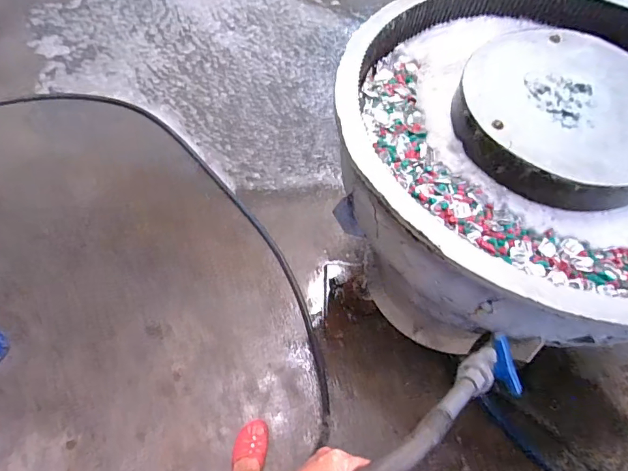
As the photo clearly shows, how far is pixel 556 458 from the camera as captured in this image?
1.325 m

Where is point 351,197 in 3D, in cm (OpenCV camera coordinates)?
(8.2, -8.3, 96.4)

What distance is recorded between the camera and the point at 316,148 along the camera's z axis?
2.030 m

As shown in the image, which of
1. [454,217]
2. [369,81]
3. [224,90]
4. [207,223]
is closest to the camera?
[454,217]

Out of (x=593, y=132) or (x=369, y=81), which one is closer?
(x=593, y=132)

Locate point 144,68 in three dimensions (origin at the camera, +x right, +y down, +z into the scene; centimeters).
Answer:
(-91.5, -89.9, 231.3)

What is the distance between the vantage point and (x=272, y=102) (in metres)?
2.201

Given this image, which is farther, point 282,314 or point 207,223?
point 207,223

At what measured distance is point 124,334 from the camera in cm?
145.9

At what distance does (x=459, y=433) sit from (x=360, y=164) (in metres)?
1.004

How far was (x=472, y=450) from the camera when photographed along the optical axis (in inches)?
52.43

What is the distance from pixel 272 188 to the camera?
188.0 cm

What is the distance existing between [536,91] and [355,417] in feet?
3.473

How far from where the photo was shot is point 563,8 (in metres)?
1.245

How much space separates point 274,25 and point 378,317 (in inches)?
76.56

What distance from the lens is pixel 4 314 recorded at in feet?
4.779

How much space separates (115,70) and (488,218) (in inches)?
85.23

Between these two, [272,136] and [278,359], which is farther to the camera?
[272,136]

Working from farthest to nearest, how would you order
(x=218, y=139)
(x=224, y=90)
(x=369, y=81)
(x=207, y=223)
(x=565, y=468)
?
(x=224, y=90) > (x=218, y=139) > (x=207, y=223) > (x=565, y=468) > (x=369, y=81)

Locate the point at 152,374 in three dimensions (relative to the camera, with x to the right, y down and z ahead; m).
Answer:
(-0.539, 0.461, 1.385)

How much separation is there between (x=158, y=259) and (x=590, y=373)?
158.8 cm

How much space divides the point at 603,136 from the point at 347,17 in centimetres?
210.4

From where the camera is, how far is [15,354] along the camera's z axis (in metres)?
1.387
